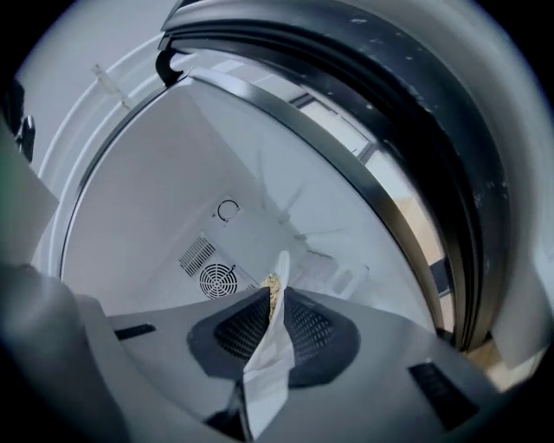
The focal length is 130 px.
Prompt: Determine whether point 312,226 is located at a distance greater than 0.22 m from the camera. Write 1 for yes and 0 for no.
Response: 0

